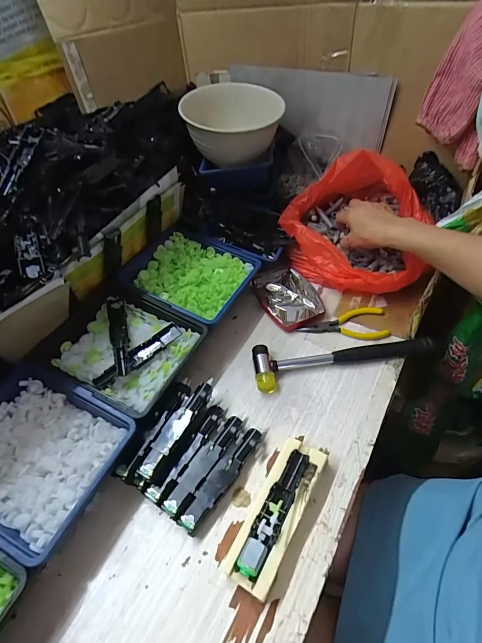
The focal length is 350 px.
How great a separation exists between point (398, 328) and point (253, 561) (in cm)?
34.6

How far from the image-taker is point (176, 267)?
528 mm

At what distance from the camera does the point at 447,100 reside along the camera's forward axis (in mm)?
489

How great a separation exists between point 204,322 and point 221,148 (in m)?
0.29

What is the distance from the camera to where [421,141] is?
0.61 meters

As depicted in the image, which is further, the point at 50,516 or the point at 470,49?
the point at 470,49

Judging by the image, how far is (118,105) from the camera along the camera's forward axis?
1.979 feet

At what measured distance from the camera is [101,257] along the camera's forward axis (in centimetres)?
45.5

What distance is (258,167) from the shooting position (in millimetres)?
562

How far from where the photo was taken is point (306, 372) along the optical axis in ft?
1.49

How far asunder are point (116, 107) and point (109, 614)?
70.2 centimetres

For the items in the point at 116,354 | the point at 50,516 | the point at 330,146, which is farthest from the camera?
the point at 330,146

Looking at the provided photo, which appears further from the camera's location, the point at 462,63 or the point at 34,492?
the point at 462,63

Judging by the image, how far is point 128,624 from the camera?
305 millimetres

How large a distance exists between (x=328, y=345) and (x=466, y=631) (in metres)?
0.30

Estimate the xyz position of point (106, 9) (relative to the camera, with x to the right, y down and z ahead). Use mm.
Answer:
(-242, -561, 628)

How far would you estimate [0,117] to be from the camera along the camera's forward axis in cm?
53.4

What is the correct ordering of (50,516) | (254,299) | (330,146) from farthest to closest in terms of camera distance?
1. (330,146)
2. (254,299)
3. (50,516)

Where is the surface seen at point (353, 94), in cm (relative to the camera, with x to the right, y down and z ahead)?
(18.9, -38.1, 58.6)

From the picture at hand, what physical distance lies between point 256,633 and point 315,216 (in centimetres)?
55.6

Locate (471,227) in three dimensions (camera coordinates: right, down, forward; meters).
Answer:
(0.292, -0.120, 0.444)

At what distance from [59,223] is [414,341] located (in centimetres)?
46.9

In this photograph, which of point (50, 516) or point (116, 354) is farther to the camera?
point (116, 354)
